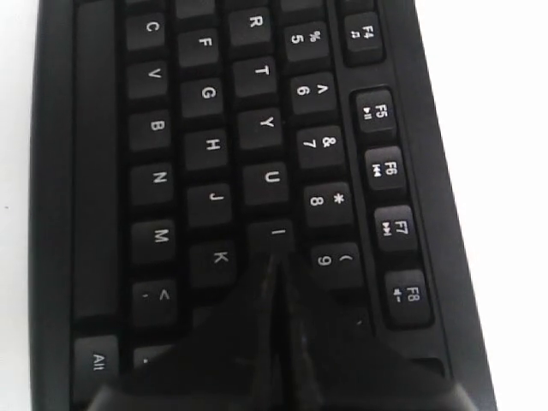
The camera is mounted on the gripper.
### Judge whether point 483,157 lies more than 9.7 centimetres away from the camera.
yes

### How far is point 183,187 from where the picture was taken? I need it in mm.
Point 183,187 sits about 141 millimetres away.

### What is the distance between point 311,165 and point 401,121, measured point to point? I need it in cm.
They're about 3.3 centimetres apart.

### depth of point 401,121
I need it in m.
0.137 metres.

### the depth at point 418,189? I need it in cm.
It's 13.2 centimetres away.

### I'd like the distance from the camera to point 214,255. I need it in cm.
It's about 13.3 centimetres away.

